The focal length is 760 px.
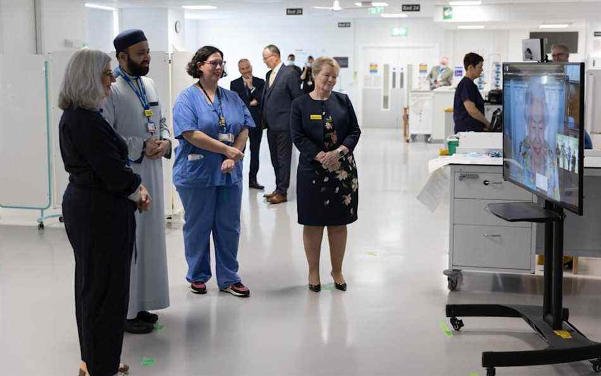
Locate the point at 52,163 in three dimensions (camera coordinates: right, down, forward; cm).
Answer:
(-225, -22, 693)

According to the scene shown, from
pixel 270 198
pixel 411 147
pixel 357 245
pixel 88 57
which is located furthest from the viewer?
pixel 411 147

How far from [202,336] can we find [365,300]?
111cm

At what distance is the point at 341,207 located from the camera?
4695 millimetres

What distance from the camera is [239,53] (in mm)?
20406

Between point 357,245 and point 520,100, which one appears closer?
point 520,100

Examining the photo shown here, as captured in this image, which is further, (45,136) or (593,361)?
(45,136)

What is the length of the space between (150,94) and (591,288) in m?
3.05

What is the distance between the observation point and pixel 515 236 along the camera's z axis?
4.75 m

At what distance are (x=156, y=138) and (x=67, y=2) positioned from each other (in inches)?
336

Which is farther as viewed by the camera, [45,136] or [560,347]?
[45,136]

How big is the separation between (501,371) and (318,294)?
1.50 metres

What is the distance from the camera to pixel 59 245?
6.17 meters

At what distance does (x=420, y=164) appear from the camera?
1141 centimetres

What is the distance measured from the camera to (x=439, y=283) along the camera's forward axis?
5.06 meters

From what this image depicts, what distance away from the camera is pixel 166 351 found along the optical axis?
3828 mm

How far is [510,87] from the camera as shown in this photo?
396 centimetres

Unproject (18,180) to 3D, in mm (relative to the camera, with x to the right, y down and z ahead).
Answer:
(-2575, -66, 6980)

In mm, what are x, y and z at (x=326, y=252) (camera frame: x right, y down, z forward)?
(198, 501, 5906)

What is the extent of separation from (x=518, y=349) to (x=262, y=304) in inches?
60.2

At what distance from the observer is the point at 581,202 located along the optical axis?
10.5ft

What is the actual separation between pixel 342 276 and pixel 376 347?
1205 millimetres

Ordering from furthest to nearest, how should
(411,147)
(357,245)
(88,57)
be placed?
1. (411,147)
2. (357,245)
3. (88,57)
